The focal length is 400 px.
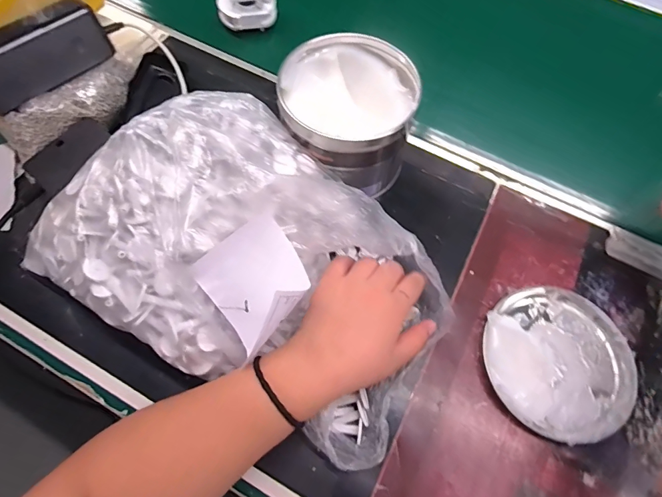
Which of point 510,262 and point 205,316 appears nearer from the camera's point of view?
point 205,316

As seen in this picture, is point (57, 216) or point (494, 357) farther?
point (494, 357)

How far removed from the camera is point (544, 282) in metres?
0.392

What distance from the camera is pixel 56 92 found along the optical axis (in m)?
0.394

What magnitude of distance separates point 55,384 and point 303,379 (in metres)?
1.485

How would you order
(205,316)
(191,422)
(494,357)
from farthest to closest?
(494,357) > (205,316) > (191,422)

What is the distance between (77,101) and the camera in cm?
39.4

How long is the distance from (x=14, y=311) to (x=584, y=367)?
0.516 metres

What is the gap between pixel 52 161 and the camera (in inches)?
15.23

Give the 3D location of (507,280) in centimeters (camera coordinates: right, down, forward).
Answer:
(17.2, 3.2, 39.1)

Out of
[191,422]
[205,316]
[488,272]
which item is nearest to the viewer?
[191,422]

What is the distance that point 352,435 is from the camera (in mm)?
318

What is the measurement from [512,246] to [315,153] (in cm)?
22.0

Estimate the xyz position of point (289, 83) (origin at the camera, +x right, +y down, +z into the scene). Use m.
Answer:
(-0.039, -0.156, 0.379)

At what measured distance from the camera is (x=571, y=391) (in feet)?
1.142

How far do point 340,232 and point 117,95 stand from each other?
29.7 cm

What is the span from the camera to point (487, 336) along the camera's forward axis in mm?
353

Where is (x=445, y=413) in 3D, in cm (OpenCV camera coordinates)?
(9.7, 14.0, 33.9)

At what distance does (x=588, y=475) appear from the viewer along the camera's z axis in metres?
0.323

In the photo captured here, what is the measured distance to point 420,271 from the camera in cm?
34.4

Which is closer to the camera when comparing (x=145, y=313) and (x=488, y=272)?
(x=145, y=313)

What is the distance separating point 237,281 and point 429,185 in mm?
239

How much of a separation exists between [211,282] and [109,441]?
13.0cm
